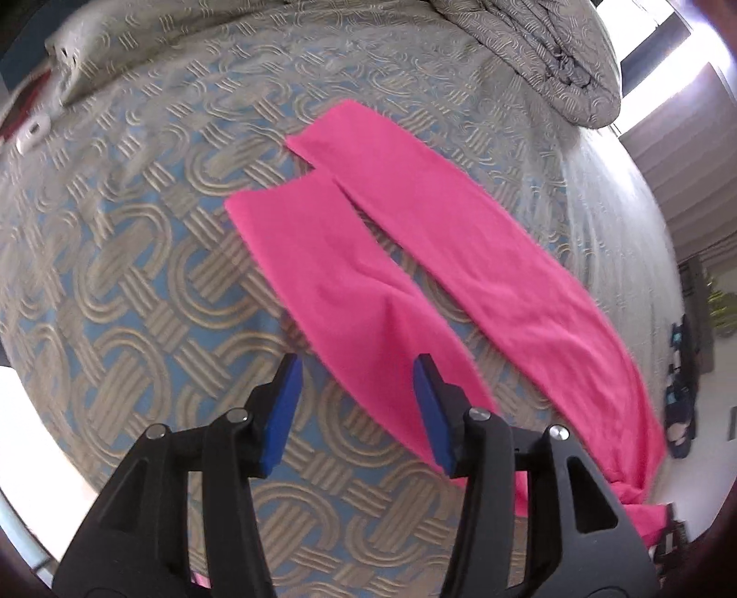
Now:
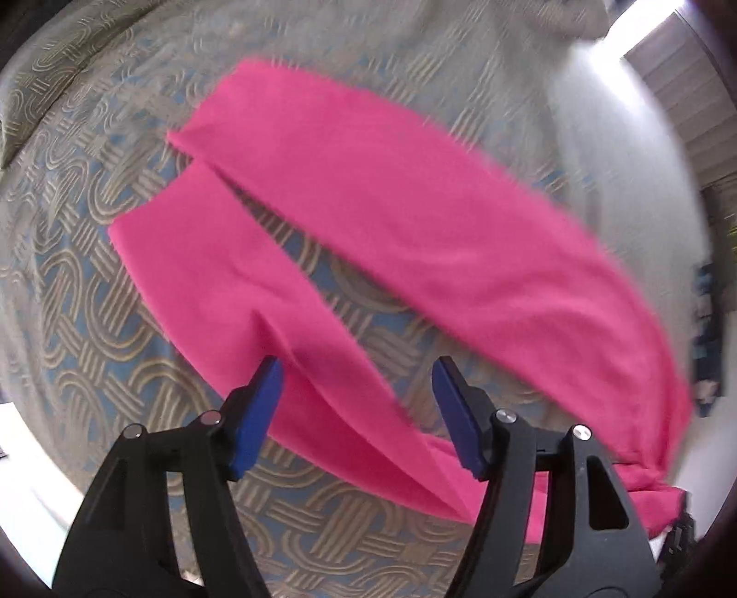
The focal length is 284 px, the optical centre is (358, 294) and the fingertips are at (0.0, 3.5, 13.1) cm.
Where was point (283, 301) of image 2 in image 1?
[407, 297]
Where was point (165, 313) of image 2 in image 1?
[287, 291]
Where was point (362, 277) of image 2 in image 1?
[442, 292]
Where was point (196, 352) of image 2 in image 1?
[317, 330]
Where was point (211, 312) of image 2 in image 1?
[333, 297]
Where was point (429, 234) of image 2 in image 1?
[483, 270]
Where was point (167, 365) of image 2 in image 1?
[271, 340]
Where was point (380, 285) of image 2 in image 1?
[455, 300]
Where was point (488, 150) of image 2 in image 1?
[520, 215]
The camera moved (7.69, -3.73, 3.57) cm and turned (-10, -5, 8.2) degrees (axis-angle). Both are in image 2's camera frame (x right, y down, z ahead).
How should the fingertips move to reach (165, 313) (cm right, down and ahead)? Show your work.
Same point in image 1: (287, 291)
Lens distortion: too large to triangulate
Depth ≈ 13.6 cm
Right of the camera ≈ -11.1 cm
Down from the camera ≈ 1.2 cm
From the fingertips = (right, down, depth) - fingertips = (-11.1, 1.2, 13.6) - (0.0, 3.5, 13.1) = (-11.1, -2.3, 0.5) cm
Between the fingers? no
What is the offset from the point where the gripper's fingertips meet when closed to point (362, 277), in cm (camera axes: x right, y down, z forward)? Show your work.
Same point in image 1: (442, 292)
Lens distortion: small
Corrected for the turn = (442, 292) rotated by (10, 5, -8.2) degrees = (467, 227)
Parallax in x = 467 - 362 = 105 px
Pixels from centre = 467 - 358 = 109 px
Depth = (focal length · move right - pixels from centre · move ahead) / parallax = (284 · 7.69 - 109 · 3.57) / 105 = (2183.96 - 389.13) / 105 = 1794.83 / 105 = 17.1 cm
Right of the camera = (x - centre x) · depth / focal length = (362 - 358) · 17.1 / 284 = 0.2 cm
Down from the camera = (y - centre y) · depth / focal length = (277 - 294) · 17.1 / 284 = -1.0 cm
From the fingertips = (right, down, depth) - fingertips = (0.2, -1.0, 17.1) - (0.0, 3.5, 13.1) = (0.2, -4.5, 4.0) cm
Between the fingers? no
